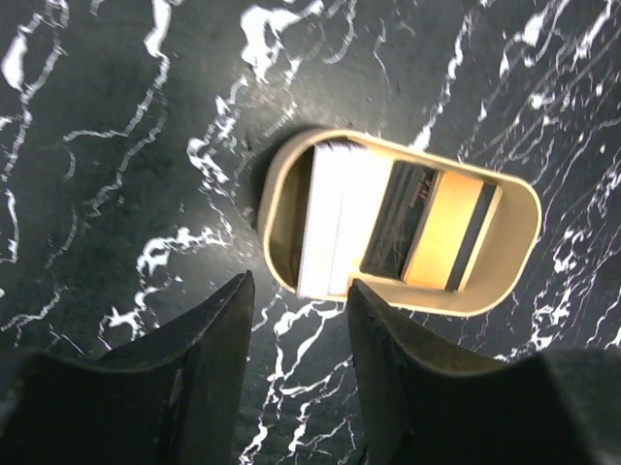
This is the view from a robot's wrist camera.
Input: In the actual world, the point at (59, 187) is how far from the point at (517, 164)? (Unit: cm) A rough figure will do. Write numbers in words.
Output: thirty-two centimetres
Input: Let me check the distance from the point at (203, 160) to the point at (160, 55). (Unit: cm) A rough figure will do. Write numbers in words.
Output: six centimetres
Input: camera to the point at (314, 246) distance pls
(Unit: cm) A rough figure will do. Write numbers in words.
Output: twenty-one centimetres
